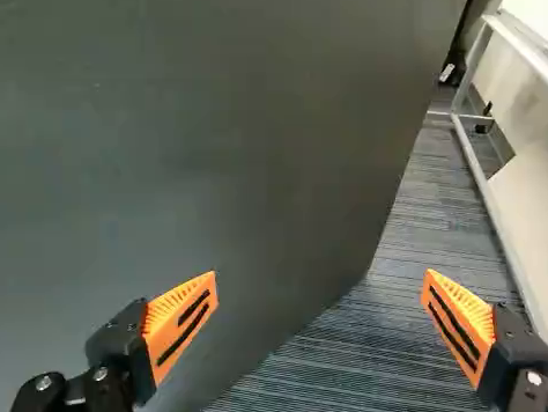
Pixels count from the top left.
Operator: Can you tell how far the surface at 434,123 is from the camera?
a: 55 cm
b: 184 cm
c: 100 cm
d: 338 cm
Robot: b
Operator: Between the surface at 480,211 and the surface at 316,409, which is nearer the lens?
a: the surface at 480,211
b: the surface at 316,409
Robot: b
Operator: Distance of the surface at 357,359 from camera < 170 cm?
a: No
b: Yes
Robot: b
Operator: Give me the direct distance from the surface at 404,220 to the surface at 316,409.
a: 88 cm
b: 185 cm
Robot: a
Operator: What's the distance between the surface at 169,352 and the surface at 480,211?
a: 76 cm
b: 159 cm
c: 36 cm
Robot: b
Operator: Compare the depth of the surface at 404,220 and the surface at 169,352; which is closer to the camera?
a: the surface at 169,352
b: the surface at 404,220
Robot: a
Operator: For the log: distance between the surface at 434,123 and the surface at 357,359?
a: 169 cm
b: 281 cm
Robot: a
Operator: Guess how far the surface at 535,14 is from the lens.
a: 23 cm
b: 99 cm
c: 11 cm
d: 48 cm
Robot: b
